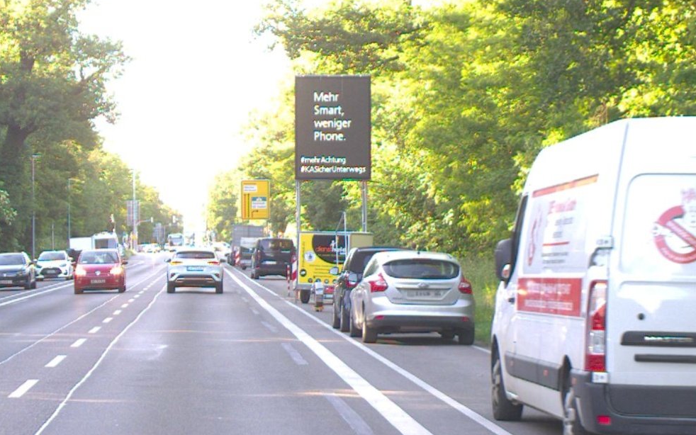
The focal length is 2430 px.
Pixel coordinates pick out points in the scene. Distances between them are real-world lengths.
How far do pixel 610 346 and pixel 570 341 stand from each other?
179 cm

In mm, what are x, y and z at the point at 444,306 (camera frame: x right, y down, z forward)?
(1490, 1370, 37834)

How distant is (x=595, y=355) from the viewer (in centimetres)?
1671

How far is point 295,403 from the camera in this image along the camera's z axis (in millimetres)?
23469

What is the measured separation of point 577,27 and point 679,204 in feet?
128

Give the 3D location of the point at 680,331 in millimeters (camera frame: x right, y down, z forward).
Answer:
(2219, 757, 16307)

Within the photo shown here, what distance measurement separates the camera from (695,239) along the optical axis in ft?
53.7

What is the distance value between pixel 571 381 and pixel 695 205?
214cm

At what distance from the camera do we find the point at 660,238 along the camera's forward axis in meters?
16.4

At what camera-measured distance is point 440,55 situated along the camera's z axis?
3086 inches

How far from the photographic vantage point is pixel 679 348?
1631cm

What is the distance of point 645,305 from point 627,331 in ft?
0.69

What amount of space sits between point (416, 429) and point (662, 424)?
4.32 meters

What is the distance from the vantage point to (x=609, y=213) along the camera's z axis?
16.9m

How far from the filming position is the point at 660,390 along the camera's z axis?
16326mm

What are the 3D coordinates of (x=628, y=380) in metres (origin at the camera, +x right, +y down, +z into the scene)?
(1.87, 1.09, 16.32)

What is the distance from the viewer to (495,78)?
69.2m

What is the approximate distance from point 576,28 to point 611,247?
38899 millimetres
